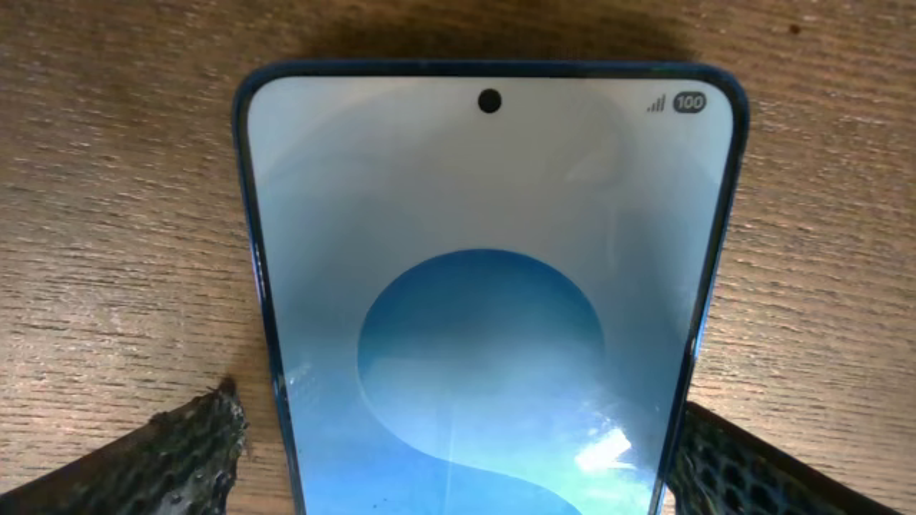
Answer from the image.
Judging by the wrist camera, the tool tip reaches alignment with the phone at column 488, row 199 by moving up.
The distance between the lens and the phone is 72 mm.
